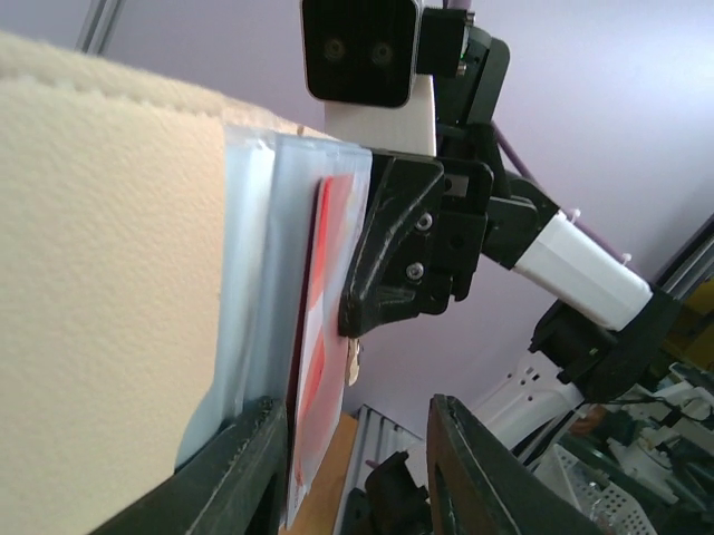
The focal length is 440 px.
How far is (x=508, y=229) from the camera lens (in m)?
0.284

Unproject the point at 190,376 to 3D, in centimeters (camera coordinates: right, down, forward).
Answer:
(-2.3, 1.5, 6.0)

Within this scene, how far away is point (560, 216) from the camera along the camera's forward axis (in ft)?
1.008

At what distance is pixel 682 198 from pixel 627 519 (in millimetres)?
655

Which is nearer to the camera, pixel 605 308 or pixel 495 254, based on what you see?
pixel 495 254

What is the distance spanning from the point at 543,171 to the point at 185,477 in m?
0.706

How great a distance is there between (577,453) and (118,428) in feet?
4.064

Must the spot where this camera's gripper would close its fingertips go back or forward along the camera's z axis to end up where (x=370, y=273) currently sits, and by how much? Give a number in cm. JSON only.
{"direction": "forward", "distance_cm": 3.2}

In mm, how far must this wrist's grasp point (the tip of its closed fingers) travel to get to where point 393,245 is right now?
62

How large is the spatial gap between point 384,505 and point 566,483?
503mm

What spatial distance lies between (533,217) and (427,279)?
0.132m

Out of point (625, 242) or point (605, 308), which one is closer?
point (605, 308)

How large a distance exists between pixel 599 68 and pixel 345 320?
0.684 meters

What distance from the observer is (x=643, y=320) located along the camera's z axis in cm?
39.9

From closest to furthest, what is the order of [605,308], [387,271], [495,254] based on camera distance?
[387,271]
[495,254]
[605,308]

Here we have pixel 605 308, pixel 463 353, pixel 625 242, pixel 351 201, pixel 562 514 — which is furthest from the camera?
pixel 463 353

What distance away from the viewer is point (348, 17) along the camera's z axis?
6.10 inches

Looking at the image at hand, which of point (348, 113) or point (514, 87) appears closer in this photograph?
point (348, 113)

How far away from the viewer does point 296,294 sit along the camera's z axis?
8.1 cm

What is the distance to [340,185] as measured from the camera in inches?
3.78

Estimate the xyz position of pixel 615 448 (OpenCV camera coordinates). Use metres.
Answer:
(0.765, 0.539, 1.263)

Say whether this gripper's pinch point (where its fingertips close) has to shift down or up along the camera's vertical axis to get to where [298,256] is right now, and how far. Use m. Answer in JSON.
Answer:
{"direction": "up", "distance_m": 0.035}

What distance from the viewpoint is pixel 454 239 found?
193 mm

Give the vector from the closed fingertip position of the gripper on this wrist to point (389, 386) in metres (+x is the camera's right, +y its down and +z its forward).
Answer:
(0.067, 0.193, 0.715)

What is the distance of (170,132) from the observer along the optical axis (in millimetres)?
47

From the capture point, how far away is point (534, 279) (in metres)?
0.341

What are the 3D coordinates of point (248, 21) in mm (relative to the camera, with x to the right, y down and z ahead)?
(-165, -381, 681)
